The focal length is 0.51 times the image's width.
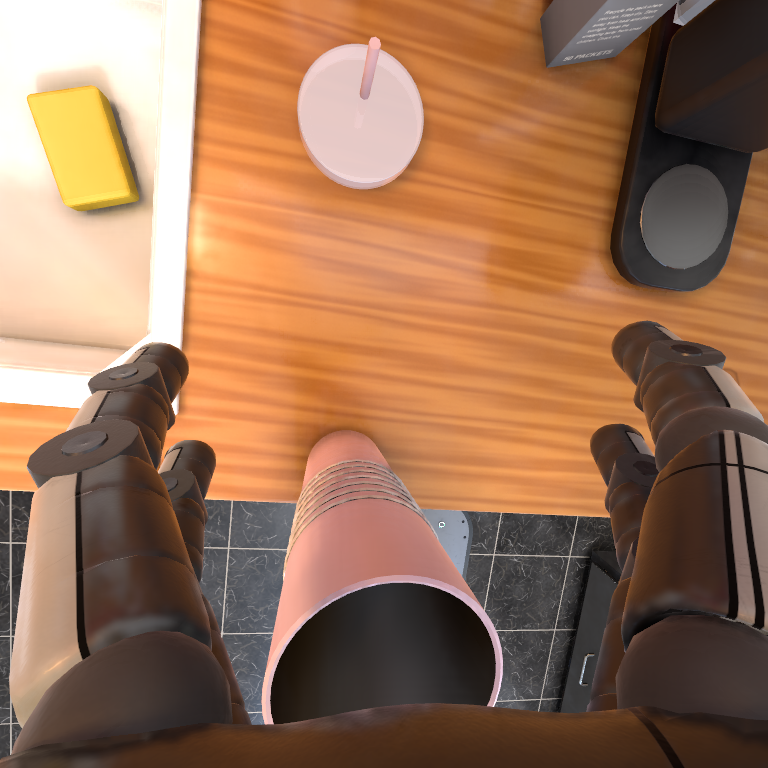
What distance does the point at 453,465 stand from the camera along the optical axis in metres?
0.408

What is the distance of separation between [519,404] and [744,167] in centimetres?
31.2

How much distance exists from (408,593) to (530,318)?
27.5 cm

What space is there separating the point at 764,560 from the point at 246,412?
14.25 inches

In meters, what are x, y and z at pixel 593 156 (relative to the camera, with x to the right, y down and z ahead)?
(0.198, -0.215, 0.382)

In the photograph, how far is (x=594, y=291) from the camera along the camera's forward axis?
0.404 meters

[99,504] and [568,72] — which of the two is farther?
[568,72]

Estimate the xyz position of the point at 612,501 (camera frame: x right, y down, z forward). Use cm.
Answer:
(6.5, 3.3, 11.5)

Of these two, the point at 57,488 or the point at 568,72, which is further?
the point at 568,72

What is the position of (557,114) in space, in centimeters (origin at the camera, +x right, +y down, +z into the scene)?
(15.9, -24.7, 37.0)

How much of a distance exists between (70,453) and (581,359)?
42.9 cm

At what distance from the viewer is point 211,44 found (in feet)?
1.042

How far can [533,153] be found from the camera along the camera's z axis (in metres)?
0.372

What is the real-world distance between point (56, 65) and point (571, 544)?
179.9 cm

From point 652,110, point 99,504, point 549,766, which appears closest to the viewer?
point 549,766

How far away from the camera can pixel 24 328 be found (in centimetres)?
46.5

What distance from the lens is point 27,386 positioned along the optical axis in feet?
1.072

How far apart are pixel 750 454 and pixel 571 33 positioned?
15.88 inches

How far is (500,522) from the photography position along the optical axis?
1.468 m

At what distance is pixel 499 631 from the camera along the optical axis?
1.541 metres

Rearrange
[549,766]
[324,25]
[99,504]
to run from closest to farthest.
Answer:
[549,766] < [99,504] < [324,25]

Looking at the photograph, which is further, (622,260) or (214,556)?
(214,556)

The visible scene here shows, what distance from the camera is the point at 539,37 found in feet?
1.172
